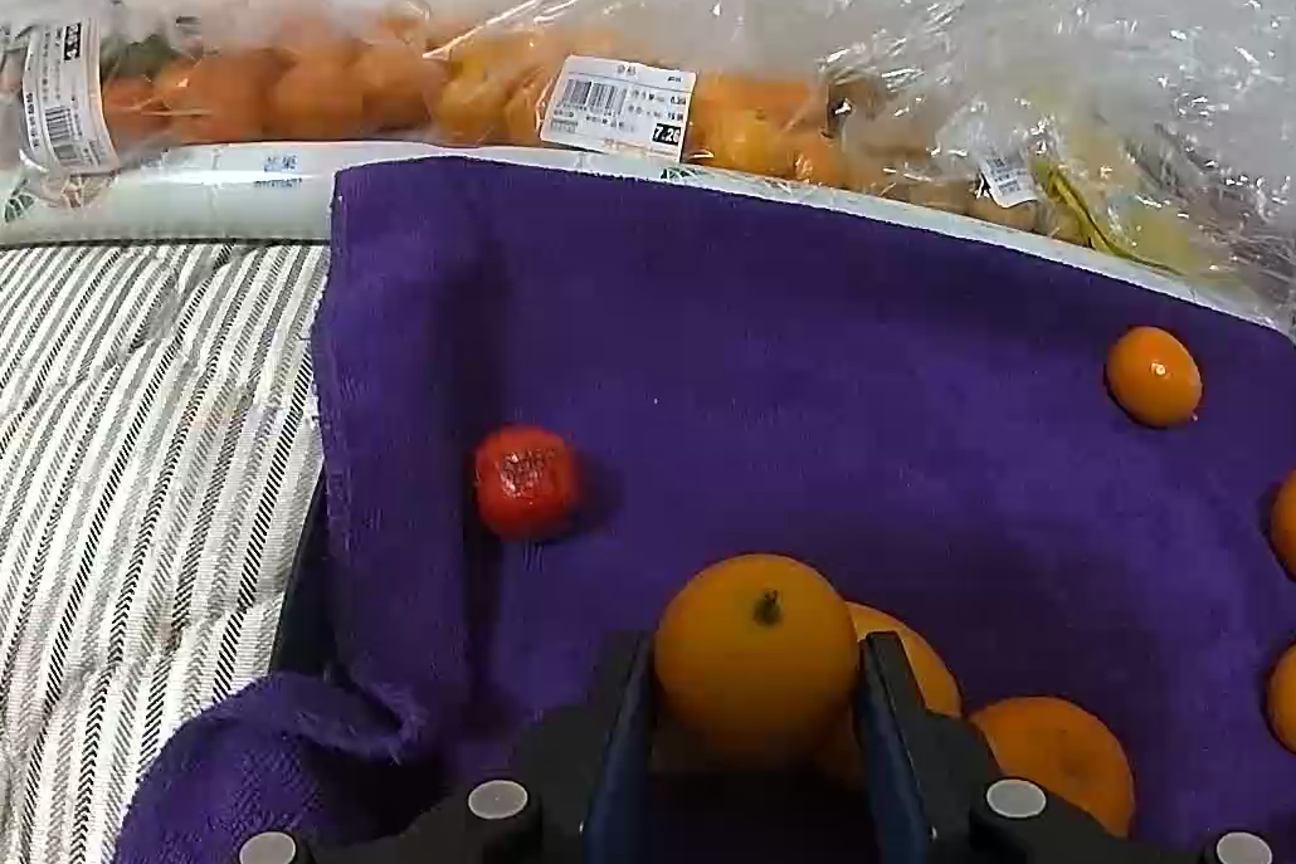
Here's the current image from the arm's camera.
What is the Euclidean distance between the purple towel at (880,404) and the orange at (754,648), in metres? ~0.129 metres.
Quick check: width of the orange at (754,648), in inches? ~1.2 inches.
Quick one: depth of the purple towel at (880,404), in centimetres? ~22.1 centimetres.
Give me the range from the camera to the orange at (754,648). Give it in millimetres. ~104 millimetres.
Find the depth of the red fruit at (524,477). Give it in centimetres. ~15.1 centimetres.
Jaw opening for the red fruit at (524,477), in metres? ~0.022 metres.
